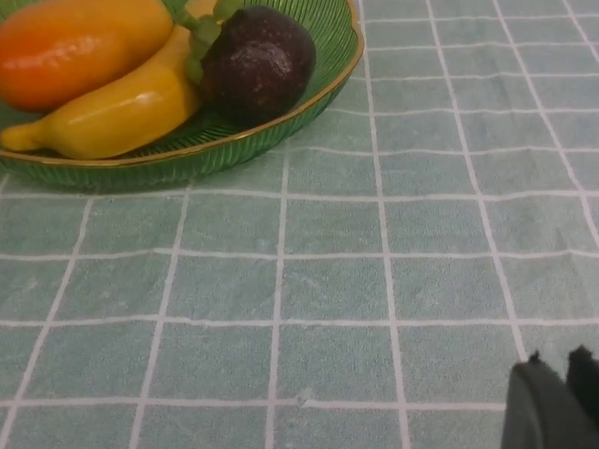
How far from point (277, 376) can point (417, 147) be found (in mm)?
167

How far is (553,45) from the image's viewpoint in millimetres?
461

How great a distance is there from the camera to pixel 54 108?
0.378 metres

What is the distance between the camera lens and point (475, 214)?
33.5 centimetres

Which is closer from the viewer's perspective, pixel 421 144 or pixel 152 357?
pixel 152 357

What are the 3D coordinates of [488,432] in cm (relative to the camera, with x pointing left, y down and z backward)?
(-6.7, 7.3, -24.6)

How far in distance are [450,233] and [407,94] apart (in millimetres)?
126

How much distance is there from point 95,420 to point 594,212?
0.791 ft

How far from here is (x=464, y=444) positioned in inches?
9.57

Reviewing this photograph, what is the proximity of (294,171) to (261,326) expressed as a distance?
106mm

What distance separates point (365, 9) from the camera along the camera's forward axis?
1.682 ft

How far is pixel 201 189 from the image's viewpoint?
352mm

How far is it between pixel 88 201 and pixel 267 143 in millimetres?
95

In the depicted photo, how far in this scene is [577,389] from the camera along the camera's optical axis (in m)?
0.100

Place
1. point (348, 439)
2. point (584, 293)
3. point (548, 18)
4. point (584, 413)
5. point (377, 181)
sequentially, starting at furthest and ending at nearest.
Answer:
point (548, 18) → point (377, 181) → point (584, 293) → point (348, 439) → point (584, 413)

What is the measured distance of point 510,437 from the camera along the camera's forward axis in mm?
104

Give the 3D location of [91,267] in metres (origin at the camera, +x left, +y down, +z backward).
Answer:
(0.095, 0.020, -0.315)

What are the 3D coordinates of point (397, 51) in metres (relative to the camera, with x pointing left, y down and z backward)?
(-0.064, -0.113, -0.463)

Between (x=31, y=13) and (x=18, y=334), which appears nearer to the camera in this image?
(x=18, y=334)

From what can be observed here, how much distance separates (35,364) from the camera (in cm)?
27.4

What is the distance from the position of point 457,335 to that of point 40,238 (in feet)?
0.647

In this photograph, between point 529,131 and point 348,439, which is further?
point 529,131

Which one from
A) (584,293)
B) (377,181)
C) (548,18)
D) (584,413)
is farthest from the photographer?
(548,18)
